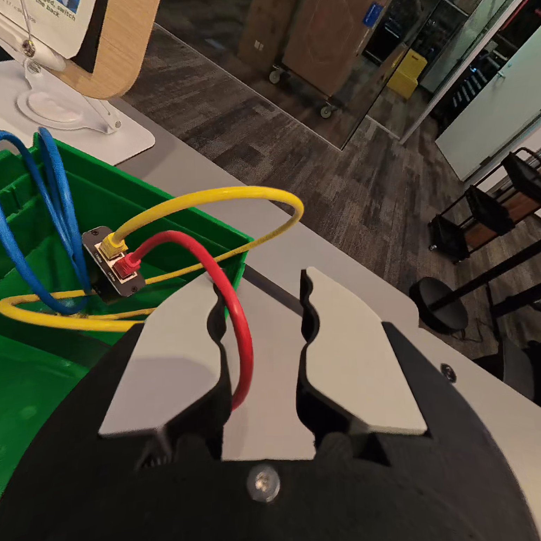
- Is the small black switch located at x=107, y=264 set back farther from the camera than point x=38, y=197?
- no
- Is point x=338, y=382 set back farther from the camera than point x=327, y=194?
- no
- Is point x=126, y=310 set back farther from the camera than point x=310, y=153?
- no
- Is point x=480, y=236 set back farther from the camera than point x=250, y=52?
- no
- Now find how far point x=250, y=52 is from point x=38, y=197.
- 3.243 m
